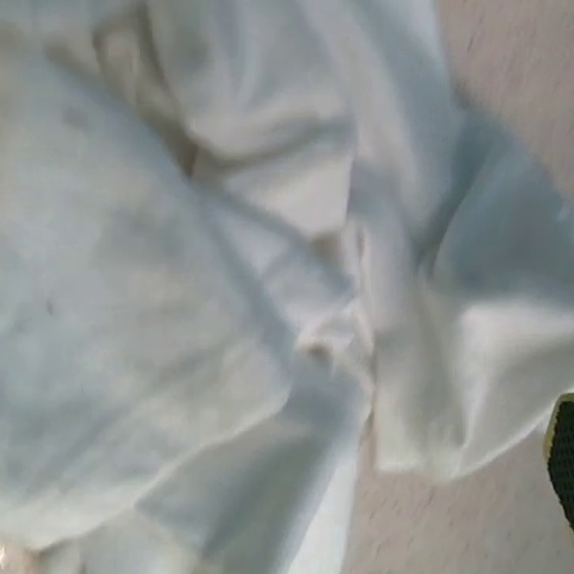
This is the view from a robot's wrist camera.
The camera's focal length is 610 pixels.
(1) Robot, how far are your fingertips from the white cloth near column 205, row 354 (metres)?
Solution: 0.079 metres
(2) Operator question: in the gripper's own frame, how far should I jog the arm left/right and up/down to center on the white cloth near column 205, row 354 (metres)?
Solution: left by 0.011 metres; down by 0.044 metres
